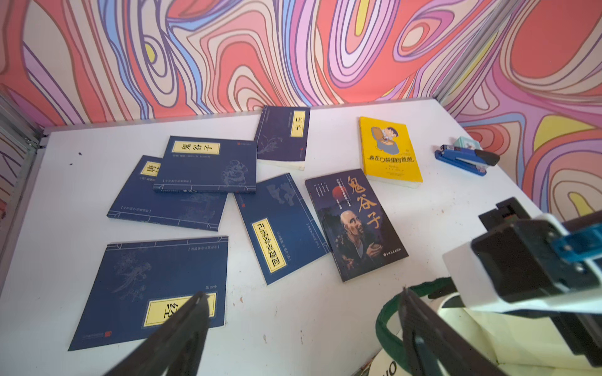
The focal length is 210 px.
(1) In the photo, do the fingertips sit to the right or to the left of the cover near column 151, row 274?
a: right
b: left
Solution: a
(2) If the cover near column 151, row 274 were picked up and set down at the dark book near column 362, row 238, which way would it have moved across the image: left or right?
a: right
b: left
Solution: a
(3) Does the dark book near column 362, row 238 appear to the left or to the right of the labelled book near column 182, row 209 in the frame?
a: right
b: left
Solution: a
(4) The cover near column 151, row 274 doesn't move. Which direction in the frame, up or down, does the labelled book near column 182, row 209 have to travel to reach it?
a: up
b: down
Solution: b
